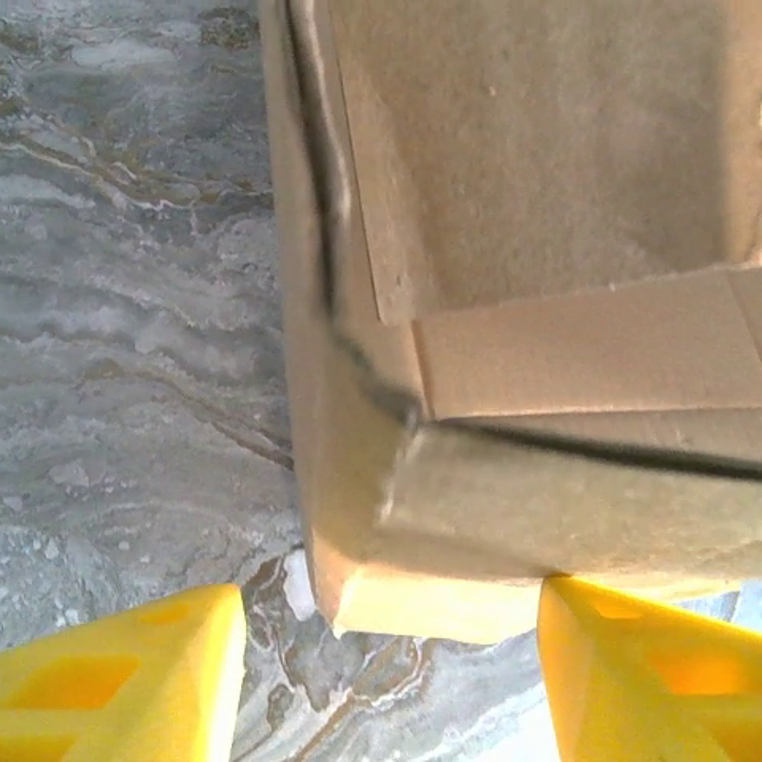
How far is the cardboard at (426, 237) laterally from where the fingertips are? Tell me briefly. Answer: Close to 0.003 metres right.
